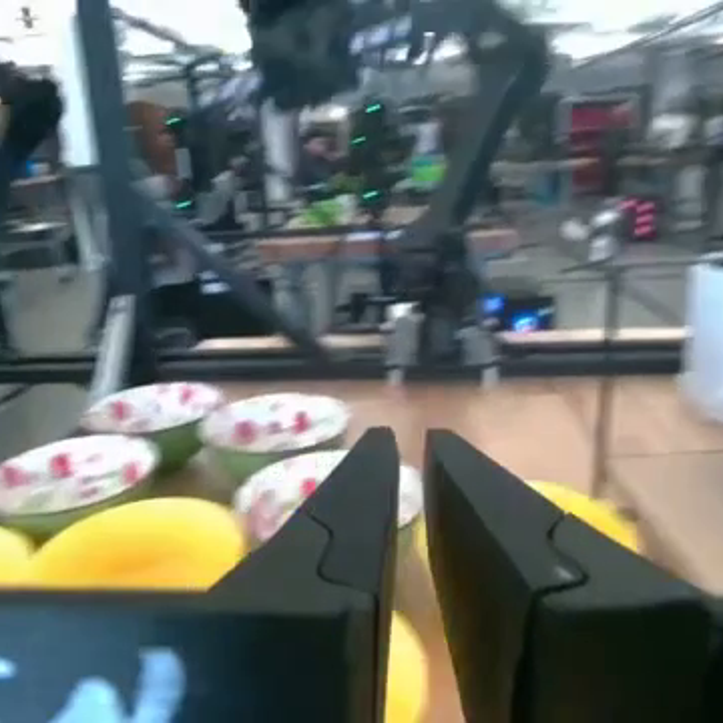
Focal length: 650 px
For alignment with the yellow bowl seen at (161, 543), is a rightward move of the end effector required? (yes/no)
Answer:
No
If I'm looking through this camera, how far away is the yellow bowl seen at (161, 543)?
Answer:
42.8 centimetres
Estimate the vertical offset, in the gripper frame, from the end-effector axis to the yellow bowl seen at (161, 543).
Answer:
Down: 21.0 centimetres
